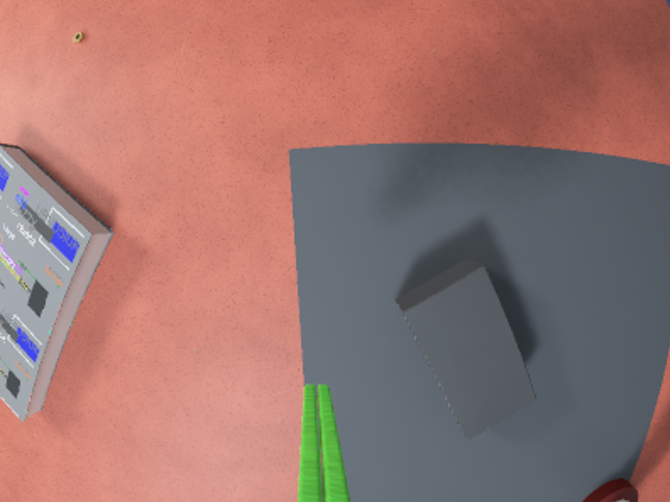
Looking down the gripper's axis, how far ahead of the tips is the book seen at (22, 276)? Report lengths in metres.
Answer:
Approximately 0.112 metres.
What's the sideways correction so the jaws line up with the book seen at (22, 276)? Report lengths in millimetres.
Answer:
My estimate is 238 millimetres to the left.
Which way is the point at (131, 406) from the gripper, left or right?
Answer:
Left for the point at (131, 406).
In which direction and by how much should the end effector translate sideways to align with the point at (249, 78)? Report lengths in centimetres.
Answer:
4.0 centimetres to the left, approximately.
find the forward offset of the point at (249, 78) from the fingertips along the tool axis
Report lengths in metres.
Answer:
About 0.165 metres, forward only.
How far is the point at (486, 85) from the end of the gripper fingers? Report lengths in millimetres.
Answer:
Looks like 229 millimetres.
